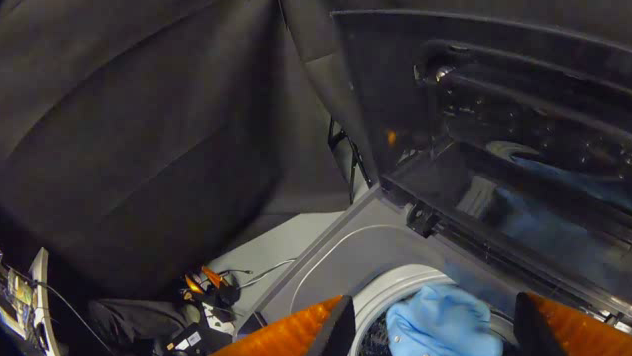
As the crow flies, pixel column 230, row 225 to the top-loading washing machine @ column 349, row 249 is 941 mm.
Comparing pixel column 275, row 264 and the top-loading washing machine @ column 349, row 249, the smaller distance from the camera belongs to the top-loading washing machine @ column 349, row 249.
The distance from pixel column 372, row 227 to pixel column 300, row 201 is 947 mm.
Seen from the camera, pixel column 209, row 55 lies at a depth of 776 mm.
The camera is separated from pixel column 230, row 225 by 1201 mm.
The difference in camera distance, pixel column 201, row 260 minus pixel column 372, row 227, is 892 mm.
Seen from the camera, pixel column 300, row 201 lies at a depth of 1276 mm.
